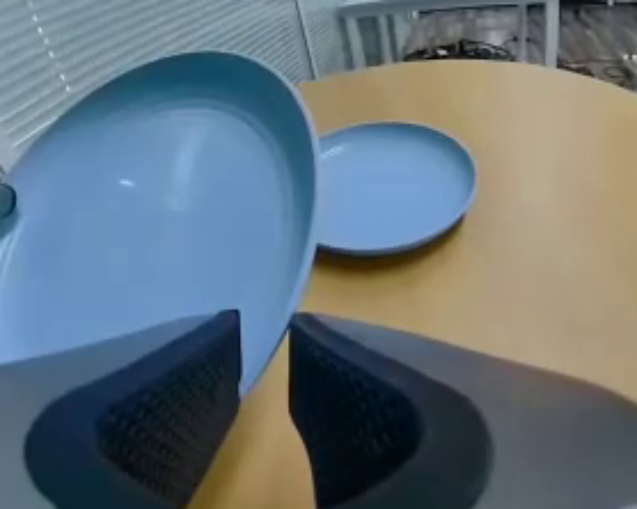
**Question:** What's the distance to pixel (434, 283) from the camera position, in cm? No need to be exact. Just the number.
**Answer:** 33

**Question:** Let me know the depth of pixel (500, 79). Give it in cm. No need to be exact. Just the number.
**Answer:** 56

**Question:** depth of pixel (470, 24) relative to pixel (248, 294), how much more
Give it in cm. No need to be exact. Just the number.
**Answer:** 271

**Question:** What's the distance from my viewpoint to pixel (179, 179), in cm? No need to be exact. Just the number.
**Answer:** 17

**Question:** Find the depth of pixel (191, 88). Give it in cm. No need to be exact. Just the number.
**Answer:** 18

**Question:** I want to know how far pixel (195, 186) is from the camera. Give it in cm. No need to be exact. Just the number.
**Answer:** 16

**Question:** Please determine how far apart pixel (470, 24) and pixel (195, 186) are. Give it in cm. No need to be exact. Just the number.
**Answer:** 381

